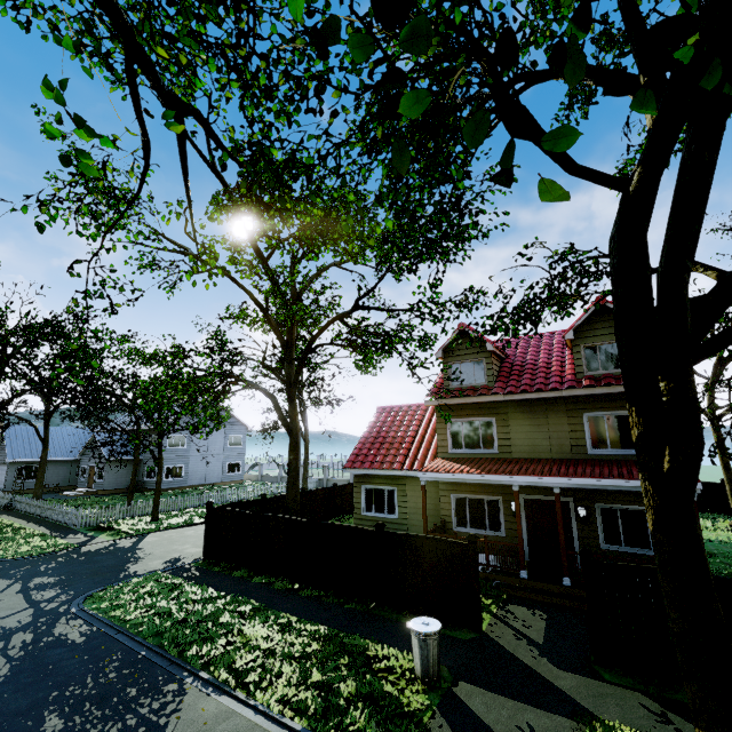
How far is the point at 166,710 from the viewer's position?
6.73 m

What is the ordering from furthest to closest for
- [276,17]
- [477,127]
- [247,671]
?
[247,671]
[276,17]
[477,127]

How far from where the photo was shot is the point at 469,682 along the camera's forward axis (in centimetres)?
725

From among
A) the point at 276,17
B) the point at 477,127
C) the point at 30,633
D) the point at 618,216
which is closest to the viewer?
the point at 477,127

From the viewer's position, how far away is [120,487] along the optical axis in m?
35.6

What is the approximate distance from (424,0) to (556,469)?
13149 millimetres

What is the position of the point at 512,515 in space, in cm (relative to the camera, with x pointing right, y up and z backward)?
(544, -552, -1354)

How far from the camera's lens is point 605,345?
42.1 feet

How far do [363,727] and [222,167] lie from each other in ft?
31.5

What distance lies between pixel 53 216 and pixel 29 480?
4120 cm

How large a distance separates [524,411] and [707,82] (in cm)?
1317

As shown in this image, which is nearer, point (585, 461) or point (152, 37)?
point (152, 37)

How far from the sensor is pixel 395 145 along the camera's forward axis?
6.02ft

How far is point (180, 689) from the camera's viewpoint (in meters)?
7.35

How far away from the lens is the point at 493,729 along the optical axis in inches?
240

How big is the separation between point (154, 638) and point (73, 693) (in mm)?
2113

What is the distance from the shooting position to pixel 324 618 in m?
9.98

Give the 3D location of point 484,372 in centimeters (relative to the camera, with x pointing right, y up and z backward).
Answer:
(485, -26, -1500)

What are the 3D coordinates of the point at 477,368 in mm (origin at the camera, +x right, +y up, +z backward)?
(4635, -119, -15211)

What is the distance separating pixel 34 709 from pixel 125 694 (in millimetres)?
1478

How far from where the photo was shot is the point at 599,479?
34.8 ft

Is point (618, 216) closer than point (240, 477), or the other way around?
point (618, 216)

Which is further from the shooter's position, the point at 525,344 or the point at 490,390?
the point at 525,344
